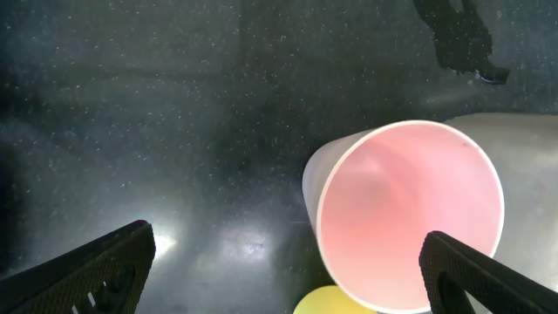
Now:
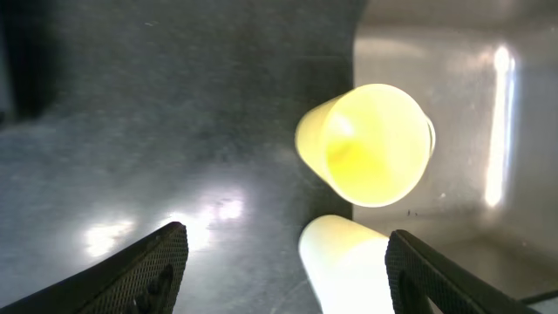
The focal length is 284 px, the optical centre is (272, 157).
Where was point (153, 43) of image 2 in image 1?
[126, 199]
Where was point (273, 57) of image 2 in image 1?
[274, 213]
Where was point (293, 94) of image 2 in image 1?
[296, 258]
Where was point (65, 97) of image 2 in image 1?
[19, 261]
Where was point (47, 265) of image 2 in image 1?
out of view
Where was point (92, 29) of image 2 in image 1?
[58, 184]
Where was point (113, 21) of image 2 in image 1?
[82, 175]
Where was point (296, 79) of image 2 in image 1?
[302, 240]
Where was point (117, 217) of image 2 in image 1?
out of view
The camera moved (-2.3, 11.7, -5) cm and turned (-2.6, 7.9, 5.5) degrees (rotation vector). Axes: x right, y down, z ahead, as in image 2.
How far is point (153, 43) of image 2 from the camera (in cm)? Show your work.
Match in image 1: (126, 199)
Lens distortion: small
With the camera's turn undone = (126, 199) rotated by (2.6, -7.9, -5.5) degrees = (78, 206)
Parallax in y = 206 - 43 = 163 px
Pixels from centre = 206 - 157 = 49 px
Depth = (focal length * move down - pixels from centre * move ahead) / parallax = (284 * 11.7 - 49 * (-5)) / 163 = (3322.8 - (-245)) / 163 = 3567.8 / 163 = 21.9 cm
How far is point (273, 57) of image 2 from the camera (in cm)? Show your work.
Match in image 1: (274, 213)
Lens distortion: small
With the camera's turn undone = (274, 213) rotated by (2.6, -7.9, -5.5) degrees = (240, 202)
Parallax in y = 202 - 57 = 145 px
Pixels from centre = 202 - 157 = 45 px
Depth = (focal length * move down - pixels from centre * move ahead) / parallax = (284 * 11.7 - 45 * (-5)) / 145 = (3322.8 - (-225)) / 145 = 3547.8 / 145 = 24.5 cm
